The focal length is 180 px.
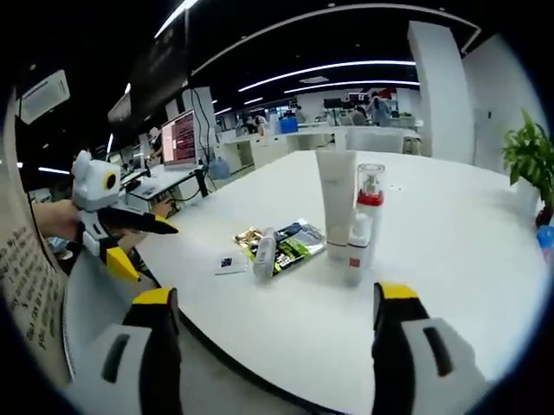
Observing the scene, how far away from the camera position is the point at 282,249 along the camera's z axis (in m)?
0.351

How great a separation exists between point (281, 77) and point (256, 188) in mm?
4977

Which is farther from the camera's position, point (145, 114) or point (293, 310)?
point (145, 114)

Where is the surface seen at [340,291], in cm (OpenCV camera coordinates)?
(9.9, 12.8, 24.2)

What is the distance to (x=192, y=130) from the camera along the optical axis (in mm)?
611

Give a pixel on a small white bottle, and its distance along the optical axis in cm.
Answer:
(356, 248), 21.3 cm

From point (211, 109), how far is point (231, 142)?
6.193ft

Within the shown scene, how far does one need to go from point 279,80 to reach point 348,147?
184.37 inches

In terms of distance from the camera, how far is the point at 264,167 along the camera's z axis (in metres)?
1.007

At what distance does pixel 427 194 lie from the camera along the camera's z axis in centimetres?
42.7

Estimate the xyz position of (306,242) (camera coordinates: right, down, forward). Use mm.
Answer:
(64, 71, 360)

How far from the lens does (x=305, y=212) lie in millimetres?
479

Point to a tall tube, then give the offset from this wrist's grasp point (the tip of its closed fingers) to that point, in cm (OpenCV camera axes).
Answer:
[335, 201], offset (8.0, -6.5, 13.6)

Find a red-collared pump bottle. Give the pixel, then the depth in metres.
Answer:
(369,201), 0.222 metres

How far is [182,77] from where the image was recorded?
1.321 feet

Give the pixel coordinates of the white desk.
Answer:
(450,259)

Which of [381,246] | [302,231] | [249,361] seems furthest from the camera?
[302,231]

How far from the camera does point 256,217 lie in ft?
1.640

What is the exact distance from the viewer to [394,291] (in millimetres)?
72

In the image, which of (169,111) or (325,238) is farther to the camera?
(169,111)

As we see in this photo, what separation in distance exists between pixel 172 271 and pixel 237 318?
0.674ft
